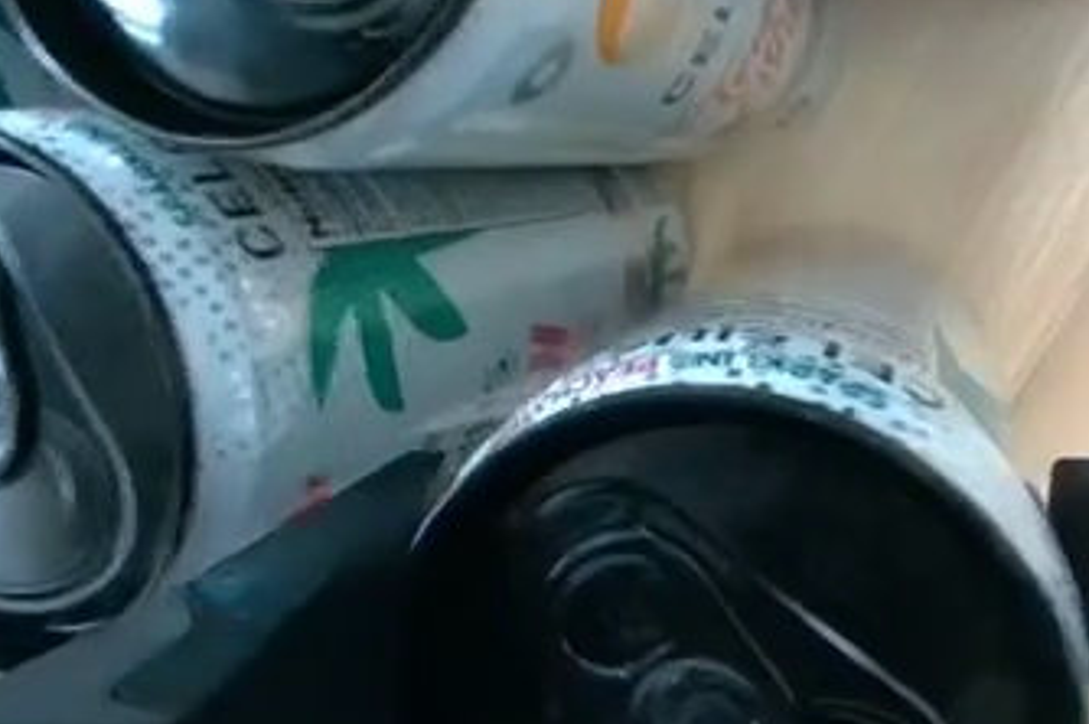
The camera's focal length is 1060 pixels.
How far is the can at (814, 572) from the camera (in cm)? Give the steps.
True size ≈ 5.2 cm
Endpoints: (409, 572), (1067, 572)
Size in pixels = 1067 - 409 = 658 px
Distance = focal length * true size / size in pixels = 1060 * 5.2 / 658 = 8.4 cm
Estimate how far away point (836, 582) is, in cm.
7.9
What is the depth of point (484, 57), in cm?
8.4
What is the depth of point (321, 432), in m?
0.104
